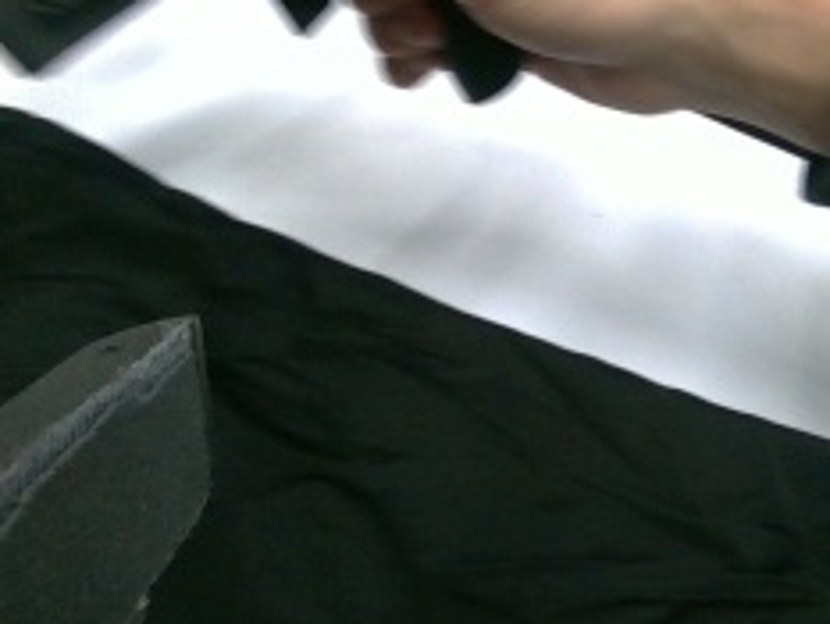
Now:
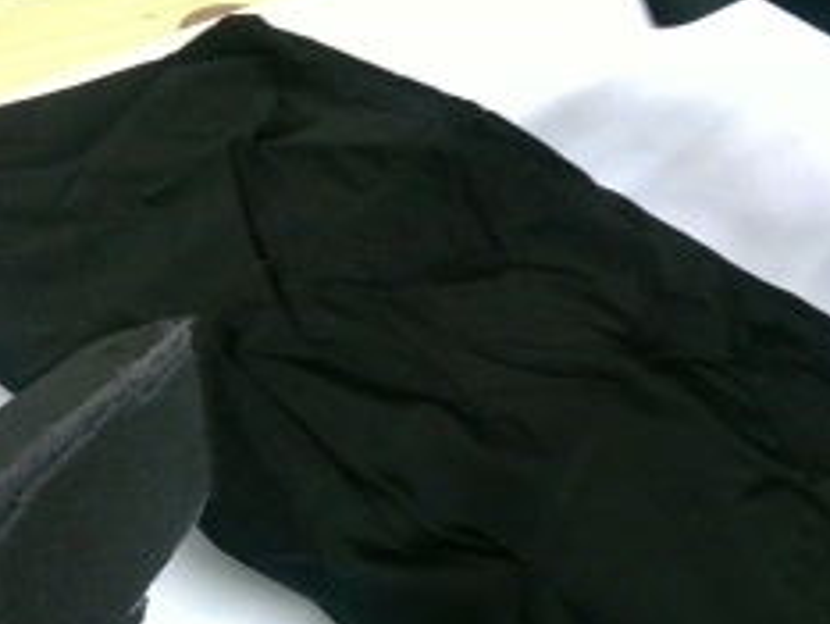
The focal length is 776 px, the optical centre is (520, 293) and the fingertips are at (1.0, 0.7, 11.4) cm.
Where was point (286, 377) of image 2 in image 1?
out of view
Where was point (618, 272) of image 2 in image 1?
[158, 273]
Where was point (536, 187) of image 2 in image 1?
[56, 191]
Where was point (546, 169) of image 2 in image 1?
[74, 171]
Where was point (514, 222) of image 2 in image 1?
[24, 231]
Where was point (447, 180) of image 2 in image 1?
out of view
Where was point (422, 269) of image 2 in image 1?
out of view
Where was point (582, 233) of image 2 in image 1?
[115, 235]
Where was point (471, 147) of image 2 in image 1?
out of view
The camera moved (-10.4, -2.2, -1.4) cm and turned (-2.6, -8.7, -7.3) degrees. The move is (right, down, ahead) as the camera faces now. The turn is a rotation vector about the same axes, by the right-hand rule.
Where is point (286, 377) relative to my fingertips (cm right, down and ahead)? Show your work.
Same point in image 1: out of view, so can't triangulate
Depth by eye: about 20.8 cm
Right of the camera = (x - centre x) * depth / focal length = (286 - 520) * 20.8 / 776 = -6.3 cm
Down from the camera = (y - centre y) * depth / focal length = (377 - 293) * 20.8 / 776 = 2.3 cm
Offset = (right, down, depth) - fingertips = (-6.3, 2.3, 20.8) - (1.0, 0.7, 11.4) = (-7.3, 1.6, 9.4) cm
Is that point where the fingertips would close? no
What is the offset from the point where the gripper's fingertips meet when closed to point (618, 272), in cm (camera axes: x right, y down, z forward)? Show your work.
Same point in image 1: (158, 273)
Lens distortion: small
Corrected for the turn = (158, 273) rotated by (2.6, 8.7, 7.3) degrees = (299, 204)
Disparity in x = 299 - 618 = -319 px
Pixels from centre = 299 - 520 = -221 px
Depth = (focal length * move right - pixels from centre * move ahead) / disparity = (776 * (-10.4) - (-221) * (-1.4)) / (-319) = (-8070.4 - 309.4) / (-319) = -8379.8 / (-319) = 26.3 cm
Right of the camera = (x - centre x) * depth / focal length = (618 - 520) * 26.3 / 776 = 3.3 cm
Down from the camera = (y - centre y) * depth / focal length = (272 - 293) * 26.3 / 776 = -0.7 cm
Offset = (right, down, depth) - fingertips = (3.3, -0.7, 26.3) - (1.0, 0.7, 11.4) = (2.3, -1.4, 14.9) cm
Is that point where the fingertips would close? no
